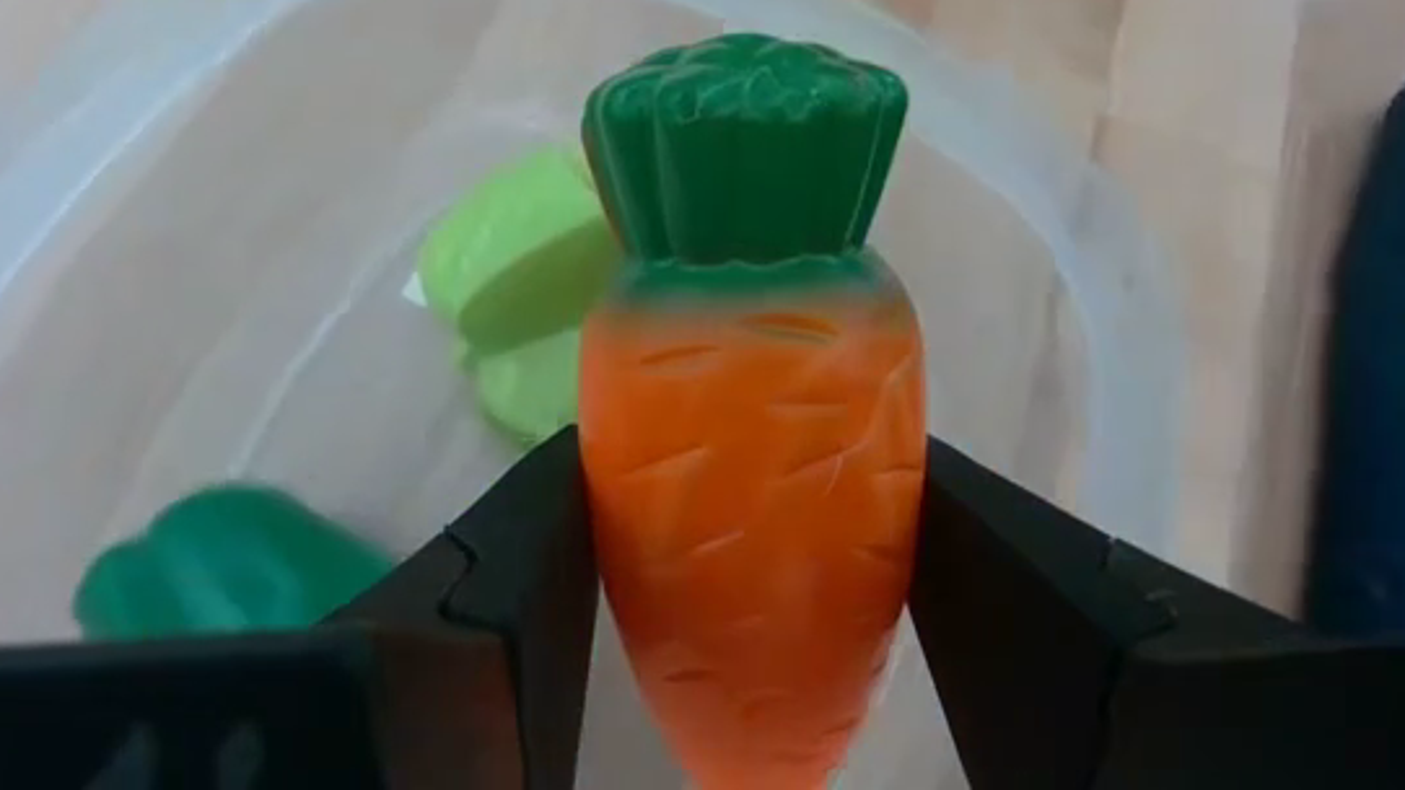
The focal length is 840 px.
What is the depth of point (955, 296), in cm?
17.9
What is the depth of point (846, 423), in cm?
7.9
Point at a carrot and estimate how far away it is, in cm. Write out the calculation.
Pixel: (753, 350)
Opposite edges: (579, 413), (924, 413)
Size in the image = 924 − 579 = 345 px
Physical size ≈ 3.5 cm
Distance = focal length × physical size ÷ size in the image = 840 × 3.5 ÷ 345 = 8.5 cm
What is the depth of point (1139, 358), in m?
0.18
